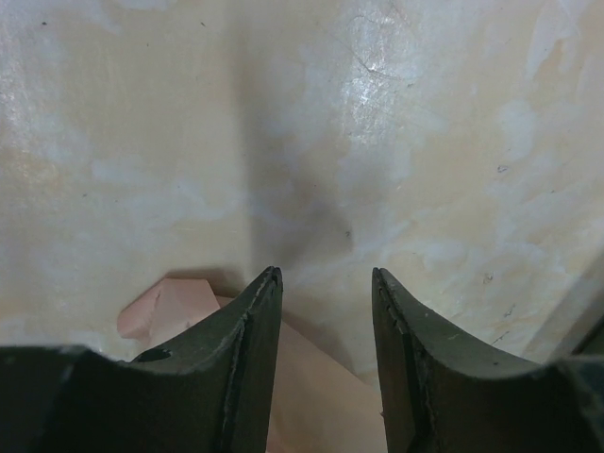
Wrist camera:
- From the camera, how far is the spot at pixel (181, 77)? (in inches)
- It's roughly 4.3 inches from the lens.
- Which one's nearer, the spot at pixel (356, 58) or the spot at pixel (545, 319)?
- The spot at pixel (356, 58) is closer to the camera.
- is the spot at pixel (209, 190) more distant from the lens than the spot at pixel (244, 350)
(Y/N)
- Y.
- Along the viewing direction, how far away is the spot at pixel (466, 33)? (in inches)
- Maybe 4.6 inches.
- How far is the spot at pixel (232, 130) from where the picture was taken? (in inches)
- Roughly 4.8 inches.
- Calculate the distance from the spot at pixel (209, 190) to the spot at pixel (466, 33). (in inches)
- Looks like 3.6 inches.
